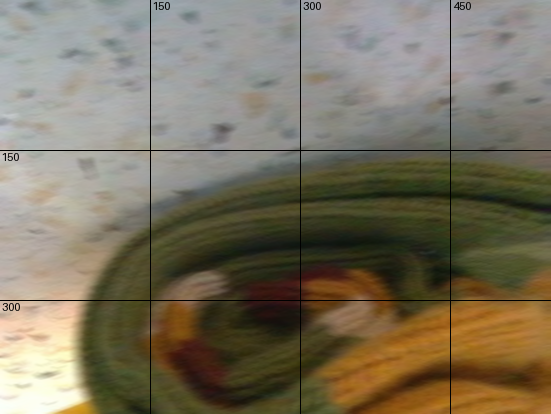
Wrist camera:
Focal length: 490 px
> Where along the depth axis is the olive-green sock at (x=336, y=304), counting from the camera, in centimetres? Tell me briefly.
7.6 cm, roughly.
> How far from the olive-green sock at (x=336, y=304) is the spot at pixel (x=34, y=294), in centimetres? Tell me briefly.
It comes to 5.4 cm.
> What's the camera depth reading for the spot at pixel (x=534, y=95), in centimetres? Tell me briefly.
Approximately 8.2 cm.
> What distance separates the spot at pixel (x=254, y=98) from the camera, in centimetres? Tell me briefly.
Around 7.1 cm.
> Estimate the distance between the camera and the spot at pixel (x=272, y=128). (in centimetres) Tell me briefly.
About 7.5 cm.
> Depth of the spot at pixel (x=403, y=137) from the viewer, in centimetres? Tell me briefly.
Looks like 8.1 cm.
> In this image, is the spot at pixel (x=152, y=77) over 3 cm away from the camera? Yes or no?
Yes.
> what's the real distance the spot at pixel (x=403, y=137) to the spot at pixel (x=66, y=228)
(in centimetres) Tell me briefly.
About 5.7 cm, straight-line.
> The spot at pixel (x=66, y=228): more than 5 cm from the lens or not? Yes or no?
Yes.
